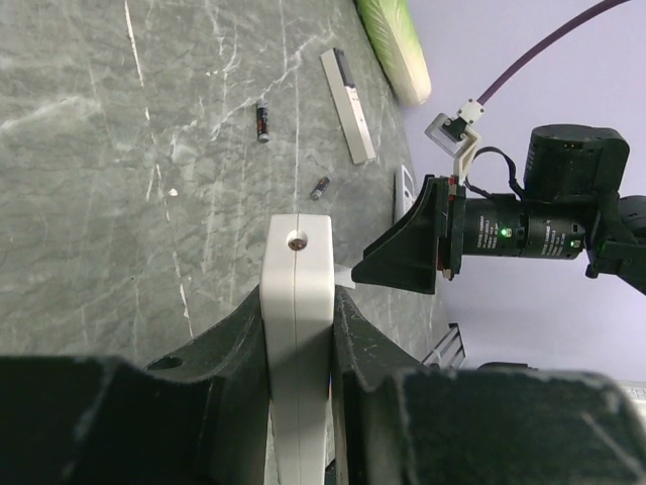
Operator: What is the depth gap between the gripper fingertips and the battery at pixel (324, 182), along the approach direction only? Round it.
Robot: Approximately 10 inches.
